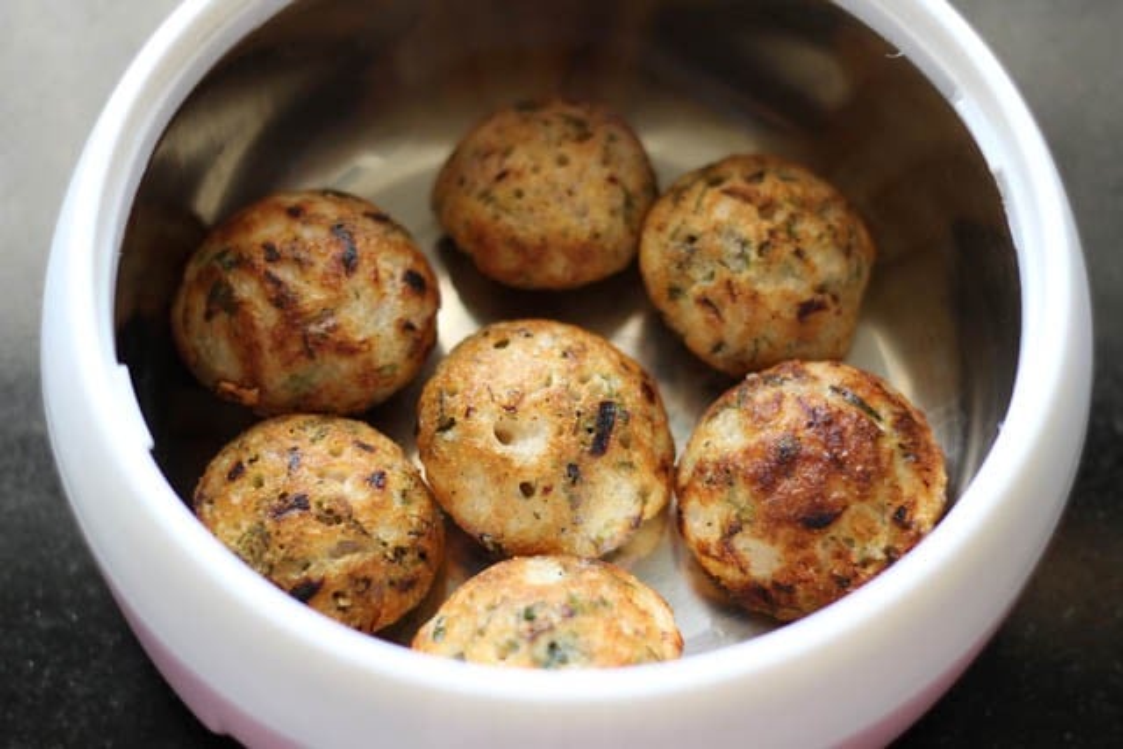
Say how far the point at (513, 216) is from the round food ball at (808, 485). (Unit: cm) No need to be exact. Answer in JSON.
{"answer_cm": 8}
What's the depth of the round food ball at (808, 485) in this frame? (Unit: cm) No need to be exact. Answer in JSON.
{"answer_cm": 39}
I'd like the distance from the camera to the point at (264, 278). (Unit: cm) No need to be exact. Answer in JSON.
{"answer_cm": 40}
